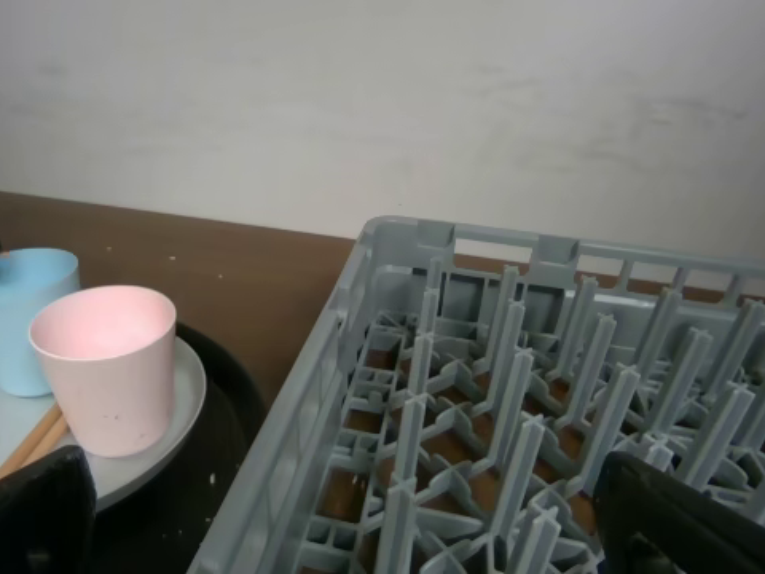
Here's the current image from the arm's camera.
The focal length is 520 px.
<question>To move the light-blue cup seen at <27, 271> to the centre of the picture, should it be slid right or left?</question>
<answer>right</answer>
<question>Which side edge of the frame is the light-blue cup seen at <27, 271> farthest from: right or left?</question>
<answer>right</answer>
